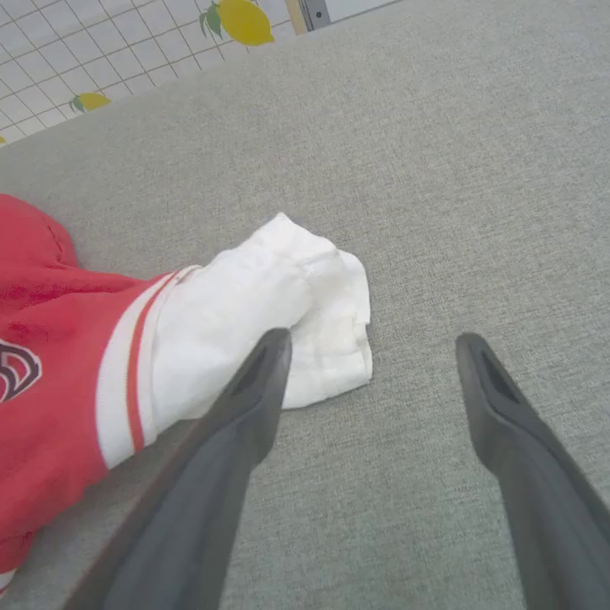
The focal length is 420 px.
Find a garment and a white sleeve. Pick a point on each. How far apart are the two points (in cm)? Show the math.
Garment: pixel (13, 363), depth ≈ 17.7 cm
White sleeve: pixel (287, 282), depth ≈ 16.2 cm
Offset in the image plane ≈ 12.7 cm
Depth offset = 17.7 - 16.2 = 1.5 cm
Distance = √(offset in the image plane² + depth offset²) = √(12.7² + 1.5²) = 12.8 cm
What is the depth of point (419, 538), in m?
0.143
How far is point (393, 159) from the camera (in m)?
0.230
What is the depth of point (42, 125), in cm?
81.4
